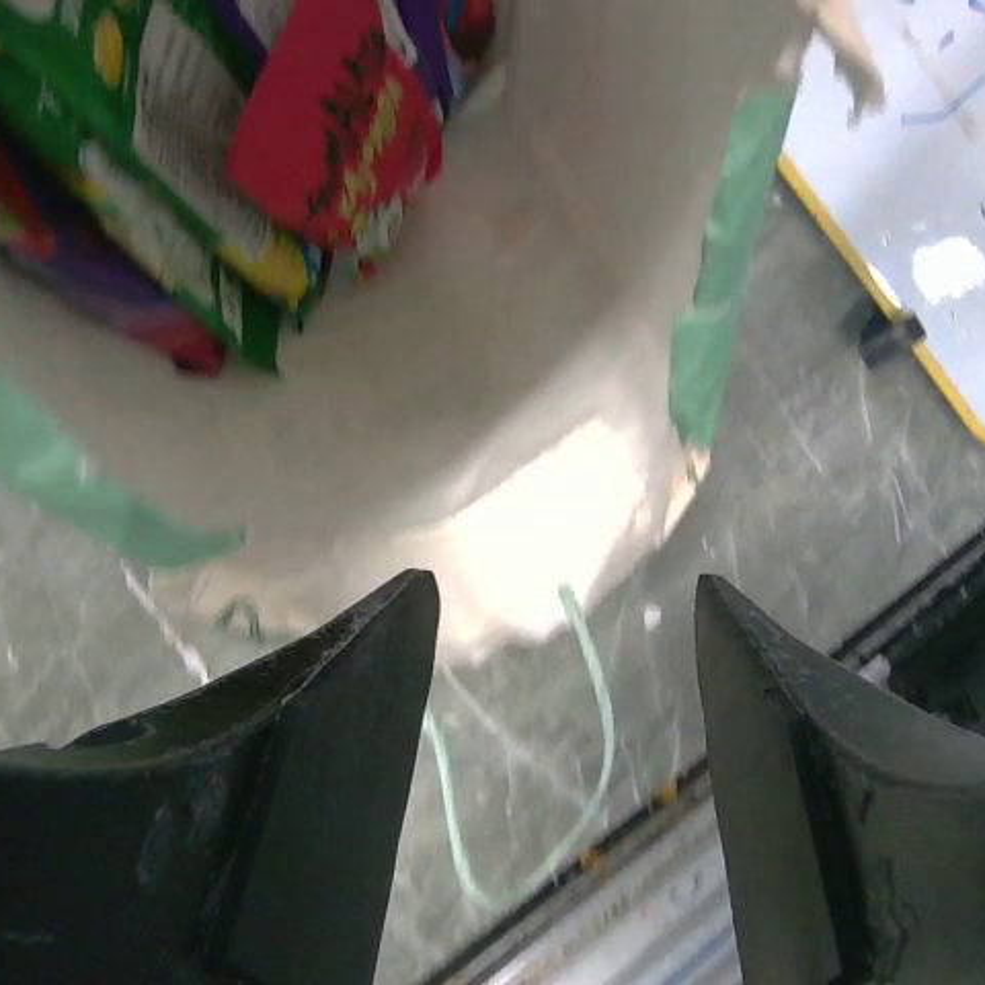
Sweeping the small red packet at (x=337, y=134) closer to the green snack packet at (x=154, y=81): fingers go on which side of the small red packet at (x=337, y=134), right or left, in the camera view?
right

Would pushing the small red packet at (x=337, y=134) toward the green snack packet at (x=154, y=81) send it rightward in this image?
no

